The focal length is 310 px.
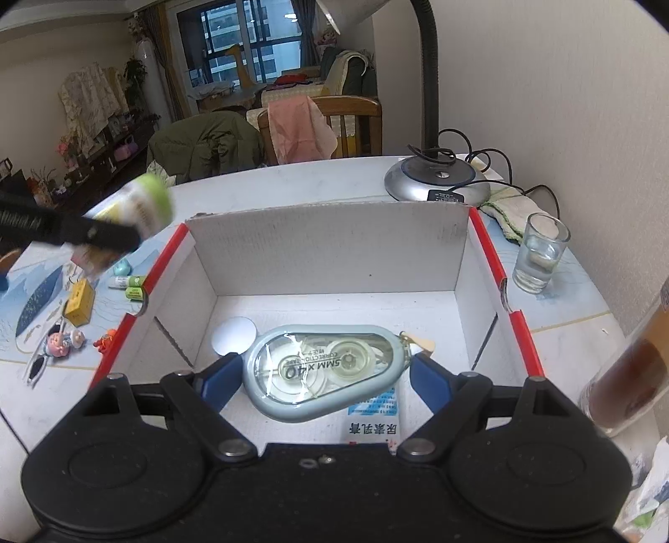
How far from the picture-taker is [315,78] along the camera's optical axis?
326.9 cm

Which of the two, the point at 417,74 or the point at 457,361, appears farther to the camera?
the point at 417,74

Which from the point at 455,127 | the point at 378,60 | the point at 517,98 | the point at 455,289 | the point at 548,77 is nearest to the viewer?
the point at 455,289

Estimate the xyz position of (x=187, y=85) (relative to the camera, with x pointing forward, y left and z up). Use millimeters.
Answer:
(3792, 2220, 3160)

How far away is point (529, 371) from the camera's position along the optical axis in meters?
0.144

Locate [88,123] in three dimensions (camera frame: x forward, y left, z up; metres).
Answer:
(2.455, 2.818, 1.910)

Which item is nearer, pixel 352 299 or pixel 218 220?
pixel 218 220

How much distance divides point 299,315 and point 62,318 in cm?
40.5

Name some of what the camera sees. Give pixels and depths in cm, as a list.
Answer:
- correction tape (323,369): 13.2 cm
- white tube (374,411): 21.8 cm

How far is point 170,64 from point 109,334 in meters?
5.037

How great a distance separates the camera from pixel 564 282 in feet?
1.024

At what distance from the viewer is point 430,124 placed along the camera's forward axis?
0.459m

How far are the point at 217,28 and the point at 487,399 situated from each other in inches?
210.36

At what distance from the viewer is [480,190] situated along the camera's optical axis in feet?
1.425

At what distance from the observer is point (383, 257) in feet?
0.992

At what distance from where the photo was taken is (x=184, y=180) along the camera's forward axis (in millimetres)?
1253

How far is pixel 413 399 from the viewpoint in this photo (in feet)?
0.807

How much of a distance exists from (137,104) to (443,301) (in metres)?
4.962
